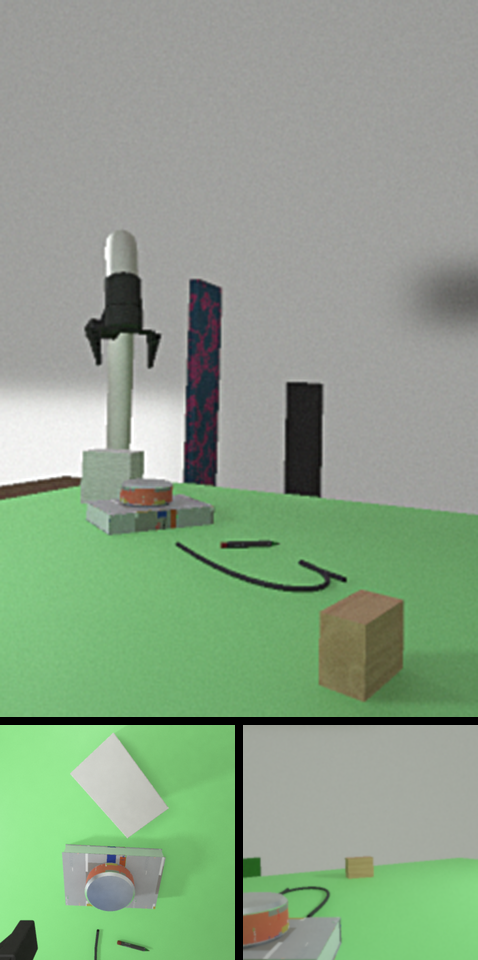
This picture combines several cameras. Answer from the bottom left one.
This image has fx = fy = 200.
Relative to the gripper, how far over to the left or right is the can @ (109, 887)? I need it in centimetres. 2.0 centimetres to the left
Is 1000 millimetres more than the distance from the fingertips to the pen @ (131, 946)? yes
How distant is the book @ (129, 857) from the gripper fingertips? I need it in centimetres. around 25.3 centimetres
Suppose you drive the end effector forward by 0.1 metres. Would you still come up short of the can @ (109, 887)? yes
